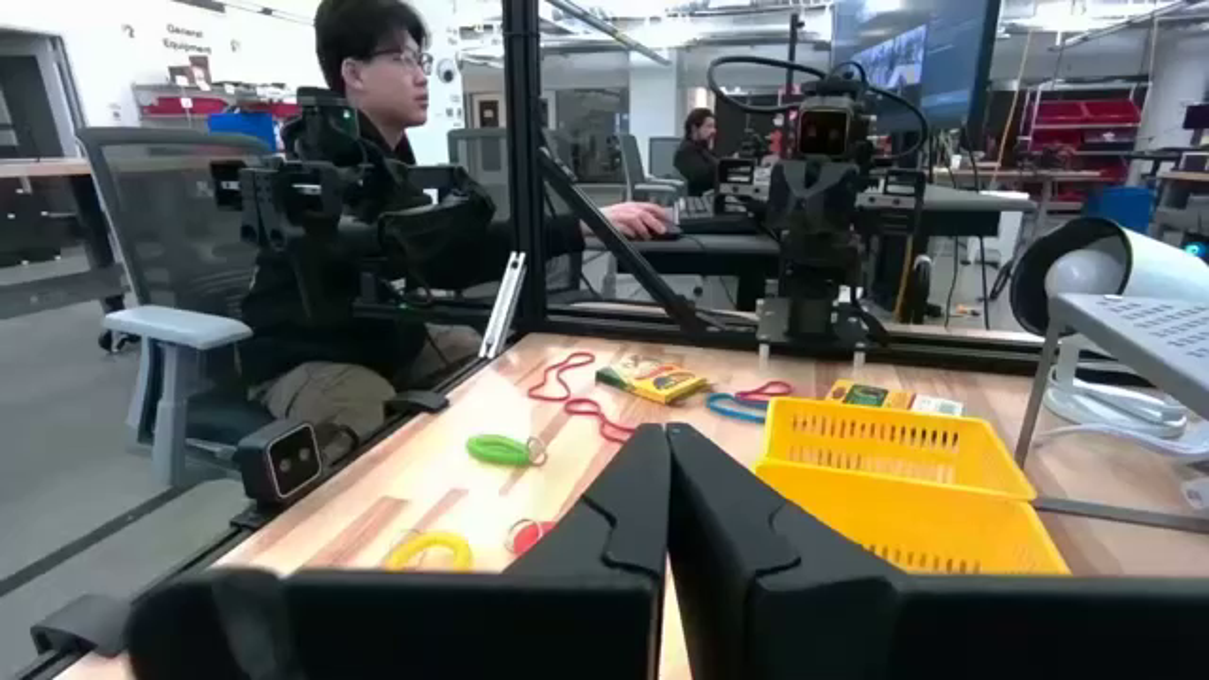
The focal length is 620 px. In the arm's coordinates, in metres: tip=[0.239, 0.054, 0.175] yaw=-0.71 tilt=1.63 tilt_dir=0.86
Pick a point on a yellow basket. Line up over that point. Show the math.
Yellow basket: at (920, 446)
Where the gripper would land: below the picture
Offset right in the picture ≈ 0.224 m
Offset up in the picture ≈ 0.310 m
Picture right, in the arm's axes = (cos(yaw), sin(yaw)) = (cos(-0.71), sin(-0.71)) = (0.758, -0.652)
Picture up, in the arm's axes = (-sin(yaw), cos(yaw)) = (0.652, 0.758)
Move = offset right × picture right + offset up × picture up = 0.224 × (0.758, -0.652) + 0.310 × (0.652, 0.758) = (0.372, 0.089) m
New position = tip + move = (0.239, 0.054) + (0.372, 0.089) = (0.611, 0.143) m
Length of the move = √(0.372² + 0.089²) = 0.382 m
Lined up before moving (within 0.02 m)? 0.382 ≥ 0.02, so no
